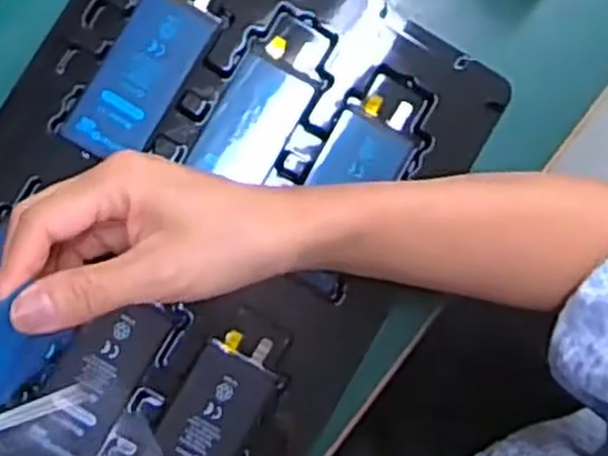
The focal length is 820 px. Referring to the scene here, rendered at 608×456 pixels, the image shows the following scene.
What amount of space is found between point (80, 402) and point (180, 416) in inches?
2.04

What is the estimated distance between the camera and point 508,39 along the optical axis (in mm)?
480

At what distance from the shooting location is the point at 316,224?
35.4 centimetres

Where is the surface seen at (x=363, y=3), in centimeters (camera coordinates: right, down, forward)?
(3.2, -12.2, 44.9)

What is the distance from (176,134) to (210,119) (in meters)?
0.020

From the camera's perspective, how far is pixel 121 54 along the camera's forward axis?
429 millimetres

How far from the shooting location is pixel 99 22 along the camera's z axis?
43.1 cm

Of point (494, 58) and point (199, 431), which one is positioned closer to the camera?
point (199, 431)

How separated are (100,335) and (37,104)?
12.5 cm

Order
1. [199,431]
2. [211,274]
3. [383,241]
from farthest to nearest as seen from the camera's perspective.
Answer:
[199,431] → [383,241] → [211,274]

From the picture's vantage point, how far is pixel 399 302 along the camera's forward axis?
44.7 cm

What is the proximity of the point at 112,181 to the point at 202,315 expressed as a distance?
0.128 meters

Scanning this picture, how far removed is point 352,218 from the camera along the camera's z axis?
36.4 cm

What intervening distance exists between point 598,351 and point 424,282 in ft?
0.278

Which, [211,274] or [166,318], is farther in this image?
[166,318]

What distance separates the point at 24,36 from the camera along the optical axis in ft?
1.457

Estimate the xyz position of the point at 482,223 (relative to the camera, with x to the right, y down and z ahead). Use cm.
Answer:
(8.5, -0.2, 40.2)

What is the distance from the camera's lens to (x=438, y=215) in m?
0.389

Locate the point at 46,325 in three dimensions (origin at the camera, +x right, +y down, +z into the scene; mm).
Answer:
(-100, 38, 313)

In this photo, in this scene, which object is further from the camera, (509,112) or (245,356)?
(509,112)

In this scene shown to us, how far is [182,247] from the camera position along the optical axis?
324 mm

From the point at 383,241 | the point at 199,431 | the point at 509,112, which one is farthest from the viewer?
the point at 509,112

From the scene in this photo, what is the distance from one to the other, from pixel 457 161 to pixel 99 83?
19.8 centimetres
